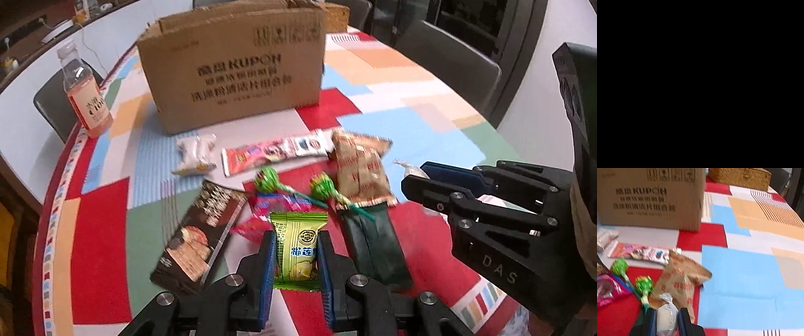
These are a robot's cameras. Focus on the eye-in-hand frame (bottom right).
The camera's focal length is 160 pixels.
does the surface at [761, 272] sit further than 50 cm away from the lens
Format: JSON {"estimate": false}
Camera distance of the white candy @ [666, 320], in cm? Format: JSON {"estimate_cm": 10.5}
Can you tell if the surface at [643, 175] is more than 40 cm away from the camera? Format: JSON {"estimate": false}
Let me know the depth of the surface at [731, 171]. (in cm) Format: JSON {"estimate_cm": 56.6}
